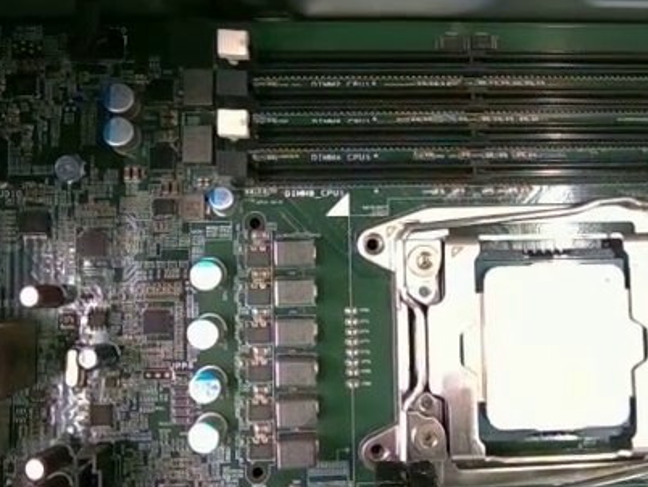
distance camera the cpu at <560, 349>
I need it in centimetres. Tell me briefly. About 16.6 centimeters from the camera.
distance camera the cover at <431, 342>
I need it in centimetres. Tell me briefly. About 16.8 centimeters from the camera.
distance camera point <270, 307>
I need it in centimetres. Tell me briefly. About 17.2 centimeters from the camera.
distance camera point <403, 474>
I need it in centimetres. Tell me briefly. About 14.6 centimeters from the camera.
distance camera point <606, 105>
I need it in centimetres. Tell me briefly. About 17.4 centimeters from the camera.
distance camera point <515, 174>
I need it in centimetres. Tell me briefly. About 17.4 centimeters from the camera.
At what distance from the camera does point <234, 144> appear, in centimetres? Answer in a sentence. I'd estimate 16.4 centimeters.
